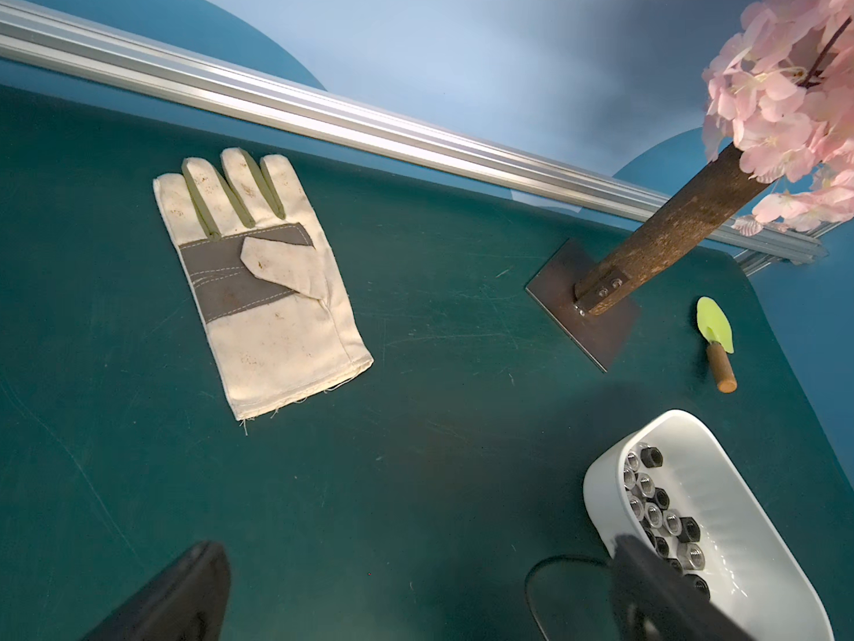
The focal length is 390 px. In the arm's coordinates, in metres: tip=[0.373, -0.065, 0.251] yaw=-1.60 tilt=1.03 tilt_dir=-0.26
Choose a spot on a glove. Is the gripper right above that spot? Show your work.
Glove: pixel (247, 236)
Where the gripper would land: (305, 548)
Offset right in the picture ≈ -0.090 m
Offset up in the picture ≈ 0.241 m
Picture right, in the arm's axes = (cos(yaw), sin(yaw)) = (cos(-1.60), sin(-1.60)) = (-0.029, -1.000)
Picture up, in the arm's axes = (-sin(yaw), cos(yaw)) = (1.000, -0.029)
Move = offset right · picture right + offset up · picture up = -0.090 · (-0.029, -1.000) + 0.241 · (1.000, -0.029) = (0.244, 0.083) m
Goal = tip + move = (0.373, -0.065) + (0.244, 0.083) = (0.617, 0.018) m
Length of the move = √(0.244² + 0.083²) = 0.258 m
Lined up (within 0.02 m)? 0.258 ≥ 0.02, so no
